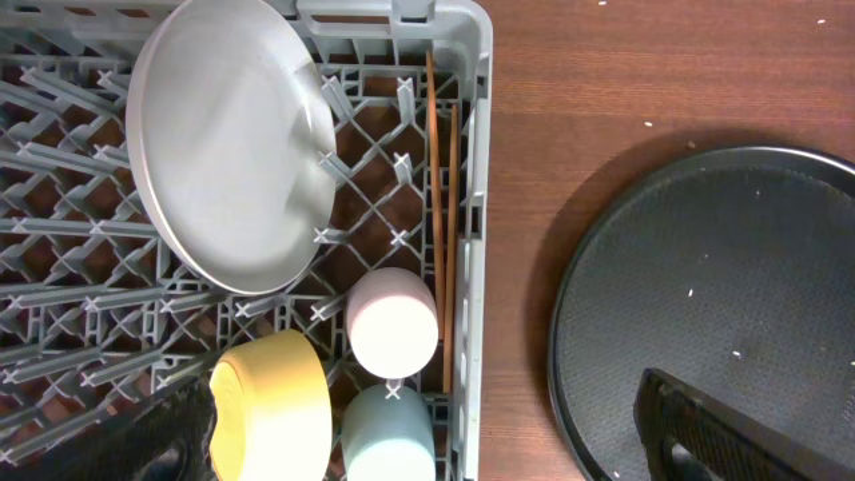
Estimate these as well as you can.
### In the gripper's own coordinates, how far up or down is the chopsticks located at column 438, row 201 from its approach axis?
Move 5.9 centimetres down.

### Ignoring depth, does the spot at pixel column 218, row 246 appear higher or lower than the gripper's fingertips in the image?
The spot at pixel column 218, row 246 is higher in the image.

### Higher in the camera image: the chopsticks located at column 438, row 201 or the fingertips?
In the camera image, the chopsticks located at column 438, row 201 appears higher than the fingertips.

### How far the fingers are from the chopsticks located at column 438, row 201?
The gap is 28.2 centimetres.

